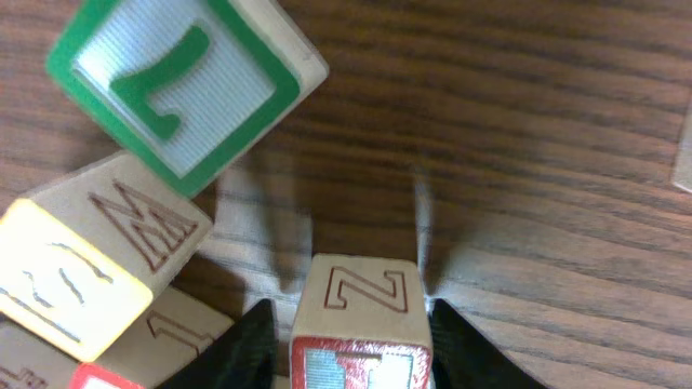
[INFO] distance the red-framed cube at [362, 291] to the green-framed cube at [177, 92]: 5.9cm.
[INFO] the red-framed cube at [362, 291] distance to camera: 8.6cm.
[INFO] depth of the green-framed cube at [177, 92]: 5.3cm.
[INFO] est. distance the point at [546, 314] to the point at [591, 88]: 6.4cm.
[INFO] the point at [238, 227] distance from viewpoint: 9.7cm.
